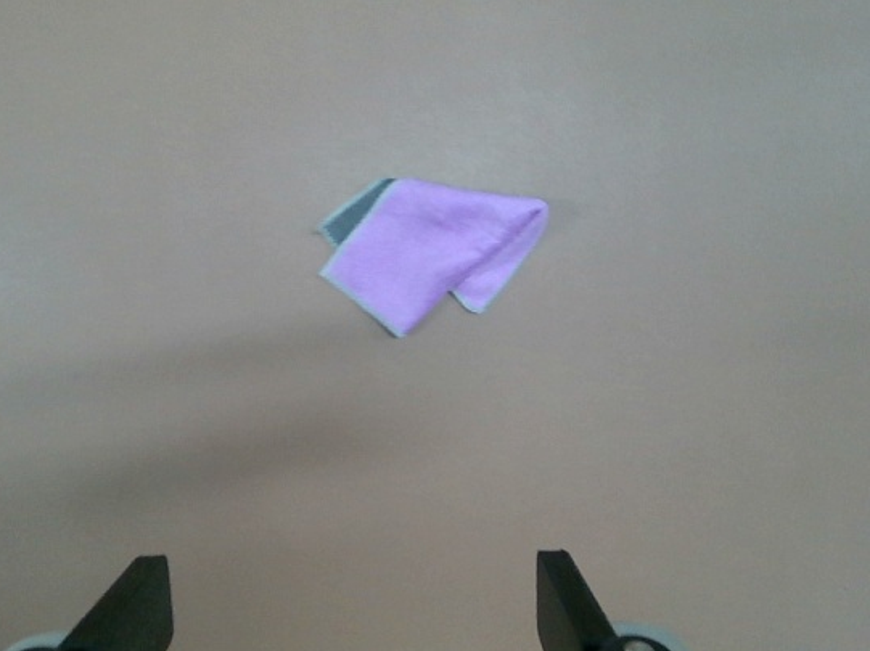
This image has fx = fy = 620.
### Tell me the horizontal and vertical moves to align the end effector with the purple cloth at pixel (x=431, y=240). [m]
Right by 0.046 metres, then up by 0.099 metres.

